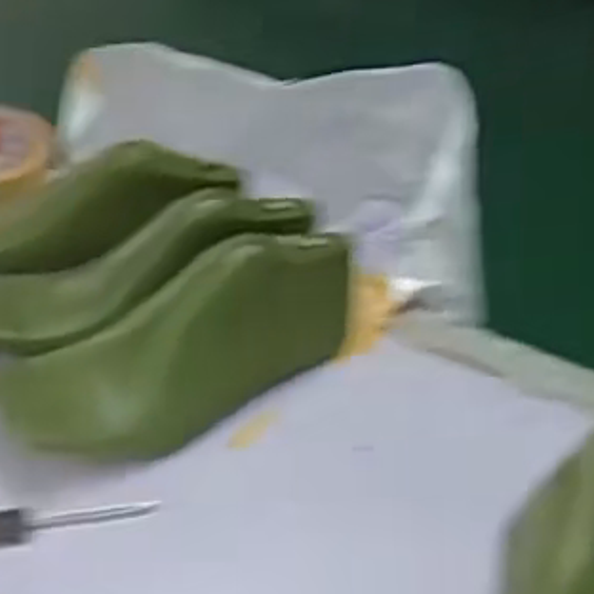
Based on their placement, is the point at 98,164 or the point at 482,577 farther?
the point at 98,164

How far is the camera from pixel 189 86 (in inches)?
35.57

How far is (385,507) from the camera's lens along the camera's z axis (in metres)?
0.66

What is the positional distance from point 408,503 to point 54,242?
0.29 metres

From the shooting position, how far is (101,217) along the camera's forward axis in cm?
72.0

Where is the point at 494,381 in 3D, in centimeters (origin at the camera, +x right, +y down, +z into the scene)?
(12.7, 5.5, 70.2)

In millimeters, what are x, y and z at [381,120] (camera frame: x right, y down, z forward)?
(75, -157, 963)

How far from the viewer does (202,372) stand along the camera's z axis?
63.4 cm

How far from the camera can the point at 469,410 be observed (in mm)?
683

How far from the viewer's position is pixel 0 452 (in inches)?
23.89

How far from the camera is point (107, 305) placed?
0.68m

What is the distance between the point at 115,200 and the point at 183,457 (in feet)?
0.62

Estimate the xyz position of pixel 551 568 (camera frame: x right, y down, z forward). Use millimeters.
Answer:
(127, 136, 549)

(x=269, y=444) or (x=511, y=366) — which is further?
(x=511, y=366)

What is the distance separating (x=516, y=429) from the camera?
0.69 metres

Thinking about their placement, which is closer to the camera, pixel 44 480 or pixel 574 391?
pixel 44 480

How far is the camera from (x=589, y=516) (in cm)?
56.3

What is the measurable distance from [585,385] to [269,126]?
366 mm

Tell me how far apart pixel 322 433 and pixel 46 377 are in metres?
0.17

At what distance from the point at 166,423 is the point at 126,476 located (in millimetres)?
38

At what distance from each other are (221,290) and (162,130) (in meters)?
0.29
